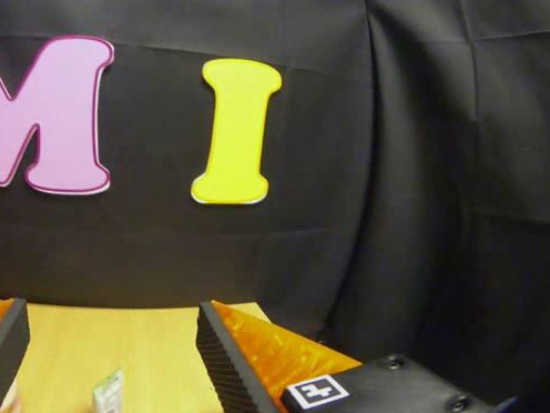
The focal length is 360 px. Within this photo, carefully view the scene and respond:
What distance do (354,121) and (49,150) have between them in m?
0.682

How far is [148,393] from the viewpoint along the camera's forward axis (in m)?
0.484

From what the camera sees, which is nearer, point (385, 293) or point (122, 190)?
point (122, 190)

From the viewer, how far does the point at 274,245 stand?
81.2 centimetres

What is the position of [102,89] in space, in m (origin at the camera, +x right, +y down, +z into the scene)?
(-0.284, -0.226, 0.518)

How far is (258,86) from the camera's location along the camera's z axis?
0.677m

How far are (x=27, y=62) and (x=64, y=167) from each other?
22.1 cm

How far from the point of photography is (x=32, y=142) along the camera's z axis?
0.480m

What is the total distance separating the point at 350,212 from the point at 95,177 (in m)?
0.614

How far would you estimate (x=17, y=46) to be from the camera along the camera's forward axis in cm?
41.3

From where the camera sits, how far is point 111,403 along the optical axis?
327 millimetres

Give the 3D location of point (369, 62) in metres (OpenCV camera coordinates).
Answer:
(0.281, -0.387, 0.850)

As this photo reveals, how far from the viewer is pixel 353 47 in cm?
80.8

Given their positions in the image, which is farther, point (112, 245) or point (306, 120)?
point (306, 120)

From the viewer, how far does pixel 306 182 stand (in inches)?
31.61

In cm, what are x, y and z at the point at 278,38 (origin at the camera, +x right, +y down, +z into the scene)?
(3.6, -38.9, 68.6)

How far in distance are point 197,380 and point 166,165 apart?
0.444 meters

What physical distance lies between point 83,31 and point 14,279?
0.580 m

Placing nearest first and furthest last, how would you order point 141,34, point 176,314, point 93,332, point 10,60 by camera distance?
point 10,60 < point 141,34 < point 93,332 < point 176,314

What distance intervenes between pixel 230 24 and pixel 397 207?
1.980ft

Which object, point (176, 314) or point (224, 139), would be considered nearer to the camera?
point (224, 139)

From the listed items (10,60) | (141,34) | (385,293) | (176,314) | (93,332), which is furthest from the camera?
(385,293)

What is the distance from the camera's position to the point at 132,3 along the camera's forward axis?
509 mm
